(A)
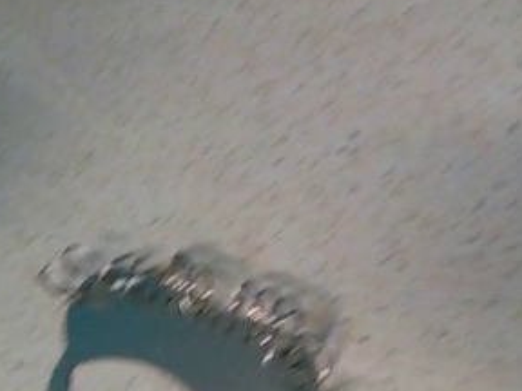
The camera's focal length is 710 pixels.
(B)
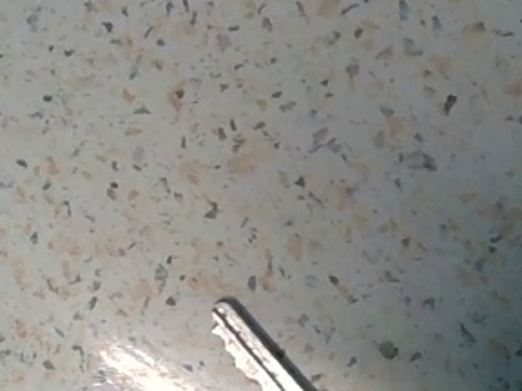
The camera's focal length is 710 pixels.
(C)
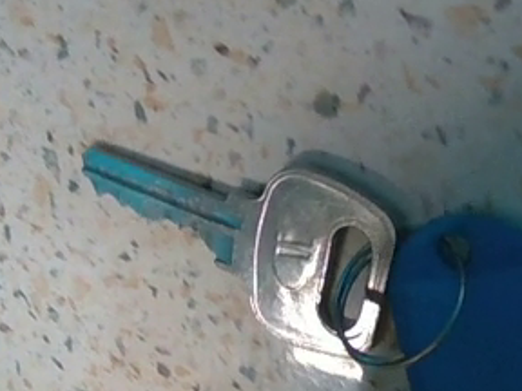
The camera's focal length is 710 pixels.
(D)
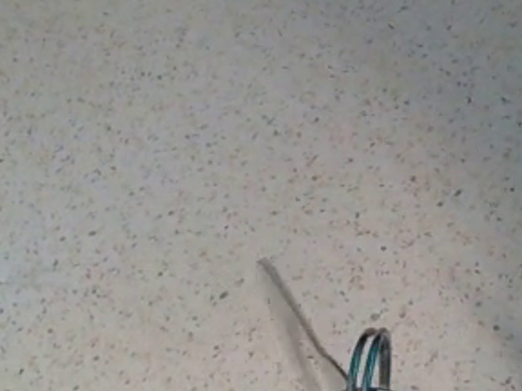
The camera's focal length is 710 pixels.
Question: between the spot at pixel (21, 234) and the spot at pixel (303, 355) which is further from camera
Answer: spot at pixel (21, 234)

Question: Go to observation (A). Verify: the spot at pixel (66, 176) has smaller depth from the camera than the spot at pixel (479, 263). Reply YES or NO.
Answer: NO.

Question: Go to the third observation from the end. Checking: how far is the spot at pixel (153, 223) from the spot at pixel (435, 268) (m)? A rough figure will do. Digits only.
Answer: 0.06

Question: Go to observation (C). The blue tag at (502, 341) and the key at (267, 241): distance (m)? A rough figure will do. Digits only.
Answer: 0.03

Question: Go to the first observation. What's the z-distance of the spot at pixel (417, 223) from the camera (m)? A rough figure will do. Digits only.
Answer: 0.27

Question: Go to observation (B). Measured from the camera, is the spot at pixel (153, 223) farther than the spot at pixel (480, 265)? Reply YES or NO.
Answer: YES.

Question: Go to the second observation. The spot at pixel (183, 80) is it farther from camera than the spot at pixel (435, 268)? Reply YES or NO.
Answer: YES.

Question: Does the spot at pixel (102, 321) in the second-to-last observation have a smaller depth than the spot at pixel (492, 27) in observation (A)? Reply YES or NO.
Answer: YES.

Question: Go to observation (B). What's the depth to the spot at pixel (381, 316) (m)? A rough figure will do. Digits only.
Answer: 0.13

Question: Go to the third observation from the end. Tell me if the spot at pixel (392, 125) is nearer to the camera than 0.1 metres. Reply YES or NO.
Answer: NO.

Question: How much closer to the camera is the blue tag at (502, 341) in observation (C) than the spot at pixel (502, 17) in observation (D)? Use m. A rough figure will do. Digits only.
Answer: 0.35

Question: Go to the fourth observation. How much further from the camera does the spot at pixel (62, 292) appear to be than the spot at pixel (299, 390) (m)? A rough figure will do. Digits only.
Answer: 0.06

